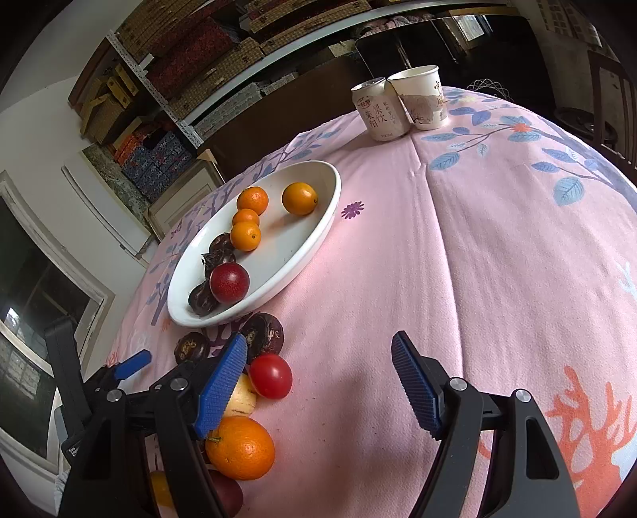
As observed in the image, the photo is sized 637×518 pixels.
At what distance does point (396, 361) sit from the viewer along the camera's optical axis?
104 millimetres

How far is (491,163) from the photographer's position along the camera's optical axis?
0.172 m

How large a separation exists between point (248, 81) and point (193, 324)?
1.253 meters

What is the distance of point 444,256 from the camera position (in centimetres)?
15.5

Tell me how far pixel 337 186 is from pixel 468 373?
0.607 ft

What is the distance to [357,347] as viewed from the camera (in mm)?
151

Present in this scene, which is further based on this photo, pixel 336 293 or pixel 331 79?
pixel 331 79

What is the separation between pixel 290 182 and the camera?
33.2cm

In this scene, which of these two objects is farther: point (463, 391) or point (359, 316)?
point (359, 316)

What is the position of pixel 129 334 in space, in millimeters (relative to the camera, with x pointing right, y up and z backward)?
(-371, -121, -360)

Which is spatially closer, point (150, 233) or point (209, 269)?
point (209, 269)

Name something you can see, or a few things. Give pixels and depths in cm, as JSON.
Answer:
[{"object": "red round fruit", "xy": [229, 283], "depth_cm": 20.6}, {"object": "drink can", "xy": [380, 110], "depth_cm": 27.1}, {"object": "paper cup", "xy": [424, 96], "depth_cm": 23.1}, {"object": "small red tomato", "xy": [271, 375], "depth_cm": 14.2}, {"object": "large orange", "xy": [240, 447], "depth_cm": 10.8}, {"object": "pink tablecloth", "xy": [458, 247], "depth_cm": 15.2}]

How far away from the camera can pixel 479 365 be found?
102mm

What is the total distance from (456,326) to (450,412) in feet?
0.241

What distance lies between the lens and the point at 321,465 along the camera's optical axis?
11.0 centimetres

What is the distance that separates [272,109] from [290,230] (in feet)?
3.229

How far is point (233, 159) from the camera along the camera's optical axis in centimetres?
109.8

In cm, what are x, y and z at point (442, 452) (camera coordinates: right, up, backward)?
(3.1, -4.6, -4.5)
